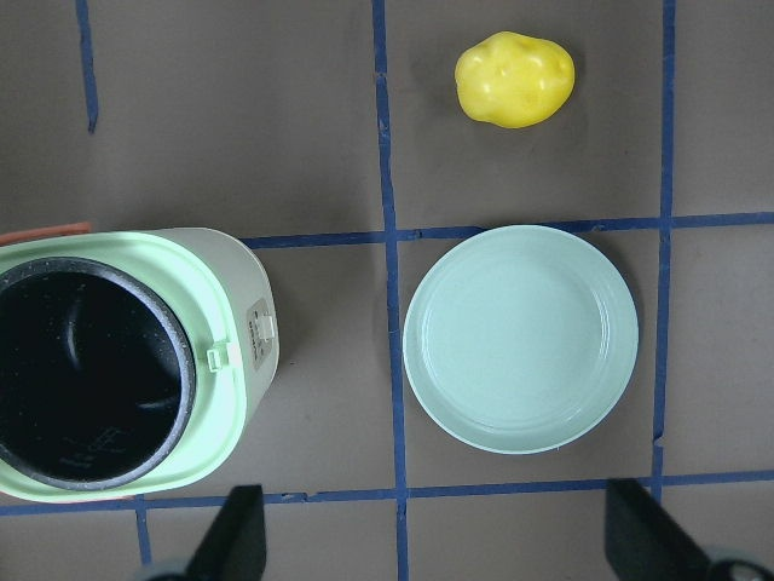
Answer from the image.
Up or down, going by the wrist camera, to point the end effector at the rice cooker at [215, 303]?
Up
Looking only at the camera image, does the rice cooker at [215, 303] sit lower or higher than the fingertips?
Higher
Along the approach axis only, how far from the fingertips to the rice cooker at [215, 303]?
178mm
